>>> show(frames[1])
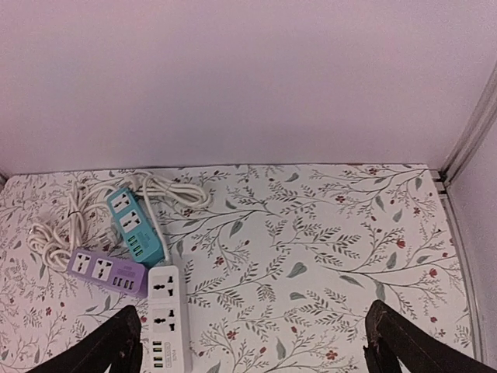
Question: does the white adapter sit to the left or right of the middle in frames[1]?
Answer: left

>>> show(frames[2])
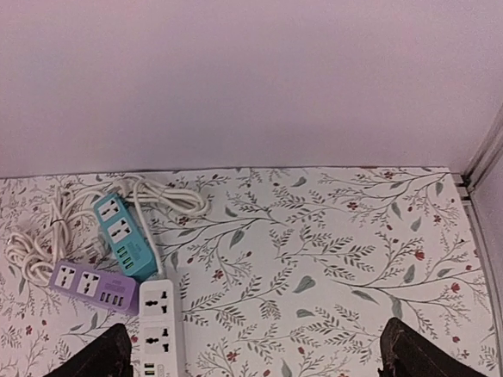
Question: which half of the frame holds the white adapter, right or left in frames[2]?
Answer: left

